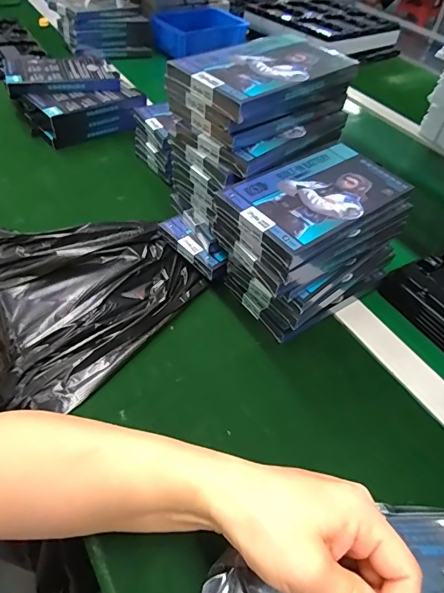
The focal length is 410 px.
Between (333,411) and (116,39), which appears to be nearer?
(333,411)

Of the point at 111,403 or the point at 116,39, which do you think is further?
the point at 116,39

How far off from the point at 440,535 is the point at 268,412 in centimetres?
15.2

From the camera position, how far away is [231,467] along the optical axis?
23.4 centimetres

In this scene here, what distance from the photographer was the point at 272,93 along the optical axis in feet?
1.124

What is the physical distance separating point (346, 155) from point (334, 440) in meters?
0.274

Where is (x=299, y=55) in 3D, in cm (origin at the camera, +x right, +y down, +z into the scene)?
(7.5, -23.4, 39.8)

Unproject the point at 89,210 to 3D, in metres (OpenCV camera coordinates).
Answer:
(-0.171, -0.111, 0.530)

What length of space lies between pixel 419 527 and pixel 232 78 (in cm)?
39.0

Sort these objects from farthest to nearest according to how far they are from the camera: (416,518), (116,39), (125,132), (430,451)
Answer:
1. (116,39)
2. (125,132)
3. (430,451)
4. (416,518)

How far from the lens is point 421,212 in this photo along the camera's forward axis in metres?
0.809

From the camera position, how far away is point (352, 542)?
209 mm

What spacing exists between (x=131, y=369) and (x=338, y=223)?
225mm

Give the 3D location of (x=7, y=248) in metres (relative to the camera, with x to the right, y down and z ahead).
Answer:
(-0.227, -0.051, 0.435)

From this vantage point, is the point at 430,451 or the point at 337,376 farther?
the point at 337,376

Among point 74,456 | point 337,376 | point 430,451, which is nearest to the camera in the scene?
point 74,456

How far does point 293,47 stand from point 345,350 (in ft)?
1.013

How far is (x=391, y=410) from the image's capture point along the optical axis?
0.377 meters

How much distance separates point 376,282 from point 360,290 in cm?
2.6

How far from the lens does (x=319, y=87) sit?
384mm

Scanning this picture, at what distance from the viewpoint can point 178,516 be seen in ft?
0.787

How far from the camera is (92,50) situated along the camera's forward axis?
85.5 centimetres

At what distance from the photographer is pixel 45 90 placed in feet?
2.048
